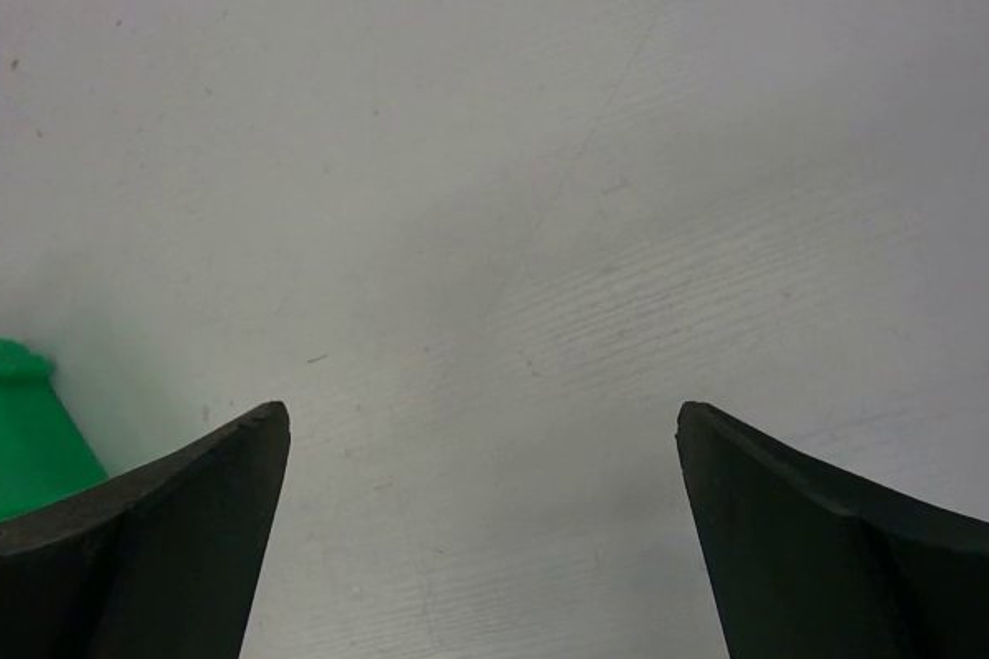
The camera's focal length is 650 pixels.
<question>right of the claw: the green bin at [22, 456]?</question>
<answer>No</answer>
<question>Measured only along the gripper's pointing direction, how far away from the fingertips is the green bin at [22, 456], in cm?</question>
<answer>5.2 cm</answer>
